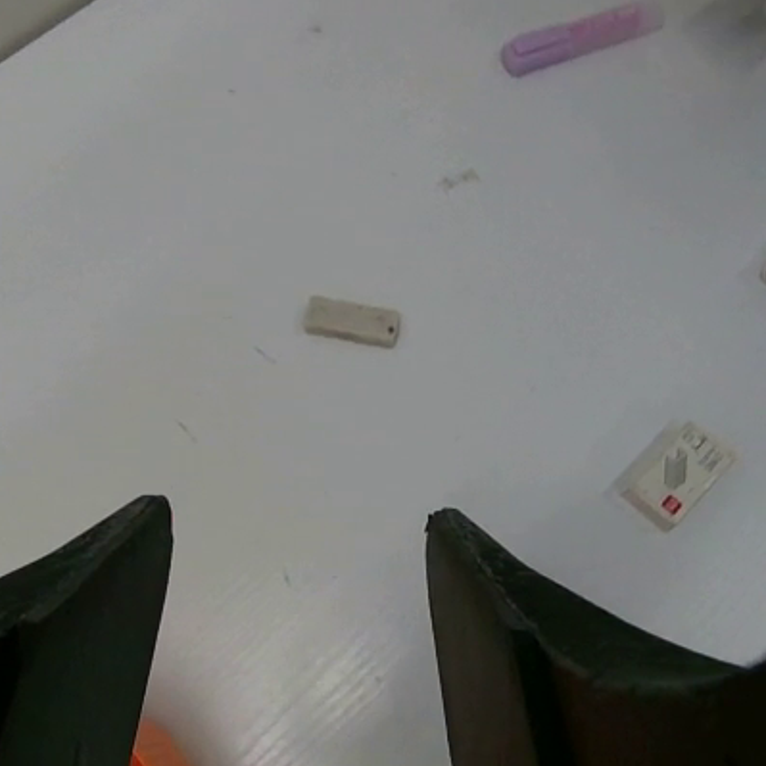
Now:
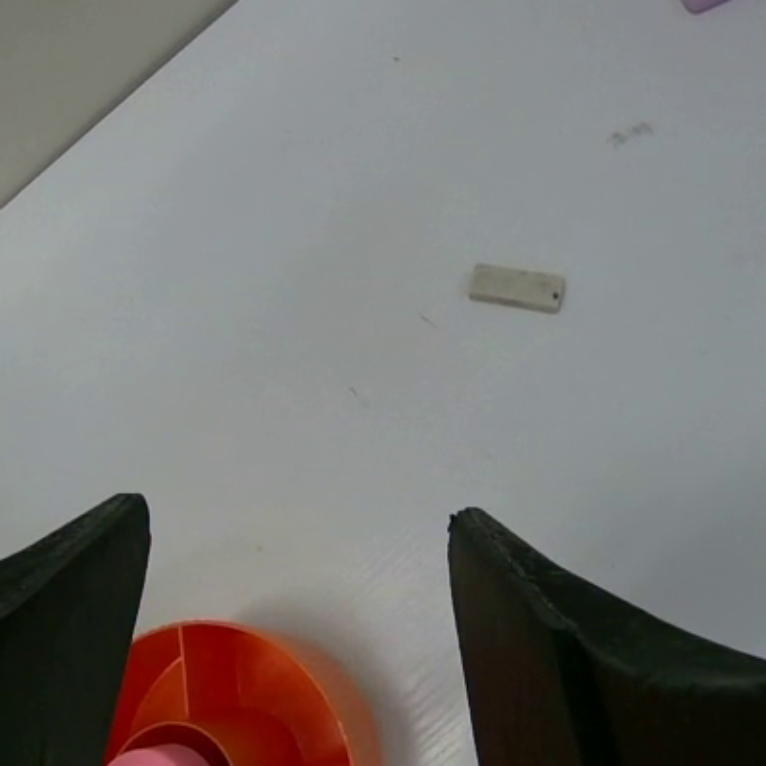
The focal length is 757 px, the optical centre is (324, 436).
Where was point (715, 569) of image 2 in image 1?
hidden
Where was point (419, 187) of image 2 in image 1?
[254, 218]
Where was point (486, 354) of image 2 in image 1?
[322, 388]
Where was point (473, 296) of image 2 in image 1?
[309, 329]
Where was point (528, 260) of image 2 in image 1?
[364, 295]
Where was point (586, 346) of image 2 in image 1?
[421, 381]
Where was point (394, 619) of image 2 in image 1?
[226, 671]
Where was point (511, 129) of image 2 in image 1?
[346, 168]
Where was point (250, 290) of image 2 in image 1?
[70, 317]
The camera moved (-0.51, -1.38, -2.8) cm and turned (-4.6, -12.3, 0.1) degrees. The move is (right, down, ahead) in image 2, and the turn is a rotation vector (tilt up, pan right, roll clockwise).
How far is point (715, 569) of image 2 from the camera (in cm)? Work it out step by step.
Match in image 1: hidden, so can't triangulate
Depth by eye ≈ 39.0 cm
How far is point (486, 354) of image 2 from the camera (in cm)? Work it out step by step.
Match in image 1: (322, 388)
Lens distortion: small
Corrected for the turn = (322, 388) rotated by (4.6, 12.3, -0.1) degrees = (488, 324)
Parallax in y = 324 − 354 = -30 px
Pixels from centre = 324 − 436 = -112 px
Depth = (focal length × move down − pixels from centre × move ahead) / parallax = (757 × (-1.38) − (-112) × (-2.8)) / (-30) = (-1044.66 − 313.6) / (-30) = -1358.26 / (-30) = 45.3 cm
